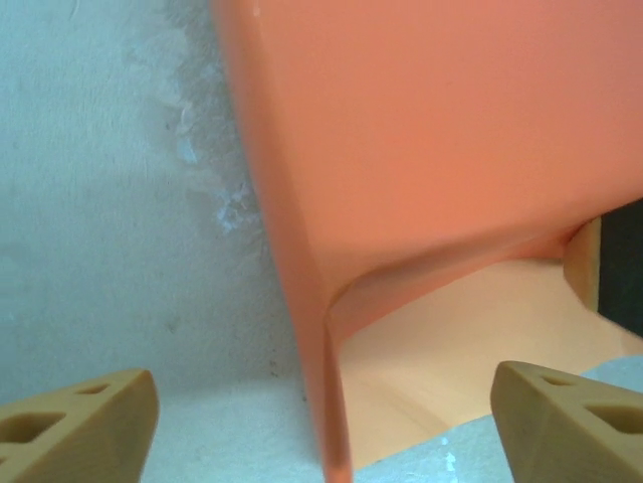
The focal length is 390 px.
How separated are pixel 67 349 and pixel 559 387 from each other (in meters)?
0.153

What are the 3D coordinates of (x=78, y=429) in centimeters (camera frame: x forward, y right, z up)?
(6.7, -4.1, -3.3)

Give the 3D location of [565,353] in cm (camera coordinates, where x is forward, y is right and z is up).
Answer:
(18.0, 11.5, -5.3)

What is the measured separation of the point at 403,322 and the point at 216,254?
3.28 inches

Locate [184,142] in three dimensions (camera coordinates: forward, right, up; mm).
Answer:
(164, -56, 40)

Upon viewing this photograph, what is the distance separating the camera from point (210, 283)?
15.5 centimetres

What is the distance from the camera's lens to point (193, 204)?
0.523 feet

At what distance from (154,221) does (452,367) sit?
0.455 feet

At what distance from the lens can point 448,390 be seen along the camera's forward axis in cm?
16.6

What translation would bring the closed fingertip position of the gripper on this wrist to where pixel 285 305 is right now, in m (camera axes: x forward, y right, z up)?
(0.065, -0.014, 0.007)

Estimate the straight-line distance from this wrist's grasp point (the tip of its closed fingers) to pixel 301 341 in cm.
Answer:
5.9

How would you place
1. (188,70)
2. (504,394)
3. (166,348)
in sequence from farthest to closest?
(188,70), (166,348), (504,394)

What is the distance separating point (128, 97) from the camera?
16.2 cm

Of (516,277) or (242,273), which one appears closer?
(242,273)

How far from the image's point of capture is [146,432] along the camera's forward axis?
0.298 feet

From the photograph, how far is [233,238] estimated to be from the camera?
0.525 ft

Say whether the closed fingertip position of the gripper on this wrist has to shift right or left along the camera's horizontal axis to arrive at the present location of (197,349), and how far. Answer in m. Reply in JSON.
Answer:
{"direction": "left", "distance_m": 0.047}

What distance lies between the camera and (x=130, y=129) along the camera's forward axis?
0.525 feet

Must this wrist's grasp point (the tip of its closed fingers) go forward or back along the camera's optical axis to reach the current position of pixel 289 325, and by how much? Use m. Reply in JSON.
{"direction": "forward", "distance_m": 0.064}

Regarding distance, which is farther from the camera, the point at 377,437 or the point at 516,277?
the point at 516,277

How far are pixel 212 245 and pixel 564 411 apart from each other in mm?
127

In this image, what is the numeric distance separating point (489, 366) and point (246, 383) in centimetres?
10.5

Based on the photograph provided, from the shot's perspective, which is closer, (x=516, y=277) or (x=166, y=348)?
(x=166, y=348)

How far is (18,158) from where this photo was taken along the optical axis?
0.149 m

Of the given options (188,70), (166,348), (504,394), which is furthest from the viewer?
(188,70)

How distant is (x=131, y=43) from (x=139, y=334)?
122mm

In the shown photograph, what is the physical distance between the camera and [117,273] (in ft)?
0.488
